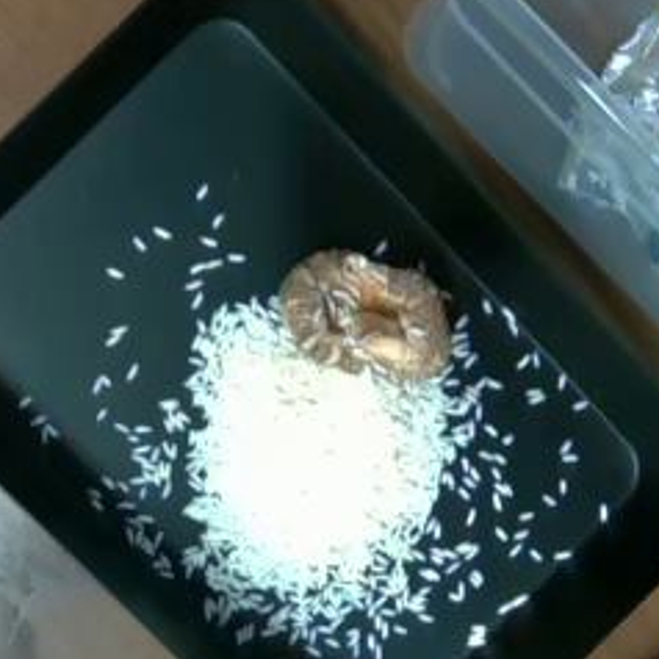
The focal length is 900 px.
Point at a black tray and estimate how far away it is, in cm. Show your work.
Location: (222, 131)
Edges: (107, 583), (486, 203)
Apparent span = √((486 − 107)² + (583 − 203)²) = 537 px
Real span ≈ 19.6 cm
Depth = focal length × real span / apparent span = 900 × 19.6 / 537 = 32.8 cm
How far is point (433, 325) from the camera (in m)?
0.321
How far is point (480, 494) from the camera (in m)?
0.352
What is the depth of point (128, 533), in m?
0.341
